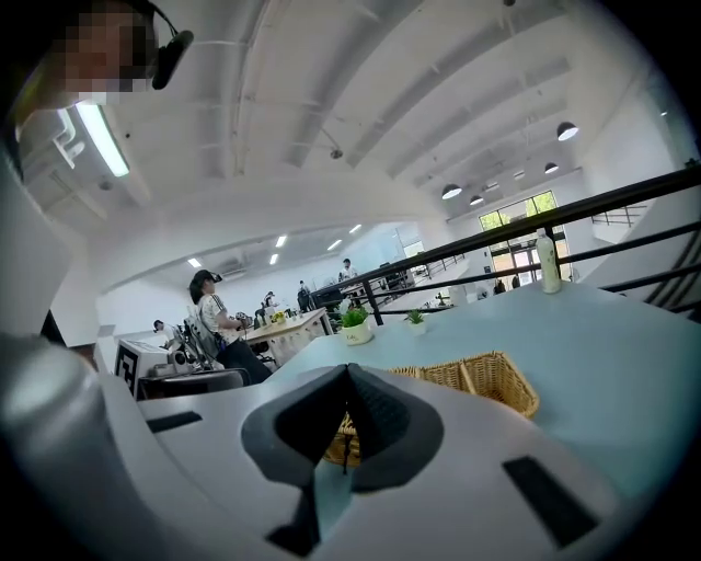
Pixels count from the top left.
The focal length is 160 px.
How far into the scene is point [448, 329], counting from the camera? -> 0.5 metres
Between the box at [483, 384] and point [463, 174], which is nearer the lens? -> the box at [483, 384]
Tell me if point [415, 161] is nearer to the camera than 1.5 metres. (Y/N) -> N
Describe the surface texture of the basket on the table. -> It has a woven, wicker-like texture.
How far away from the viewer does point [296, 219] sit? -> 2.9 metres
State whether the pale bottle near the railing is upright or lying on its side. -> Upright
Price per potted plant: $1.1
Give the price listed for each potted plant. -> $1.1
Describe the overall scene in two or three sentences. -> A wide fisheye view looks past a gripper onto a pale blue-green table holding a wicker basket, small potted plants and a bottle. Behind it is a bright, white-walled indoor space with a dark railing and several people at work areas. Lights hang from the high white ceiling, and a tall window lets in daylight.
